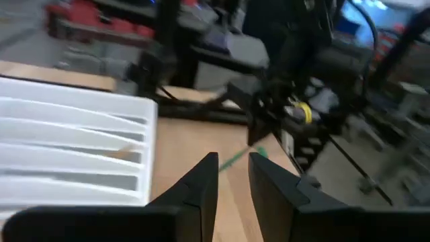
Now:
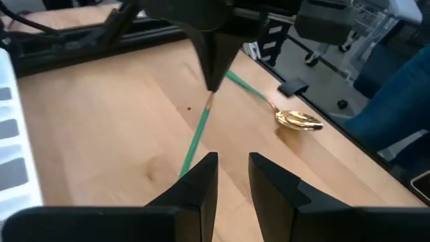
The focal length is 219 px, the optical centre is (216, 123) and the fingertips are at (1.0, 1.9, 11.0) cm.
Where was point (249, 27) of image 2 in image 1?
[273, 121]
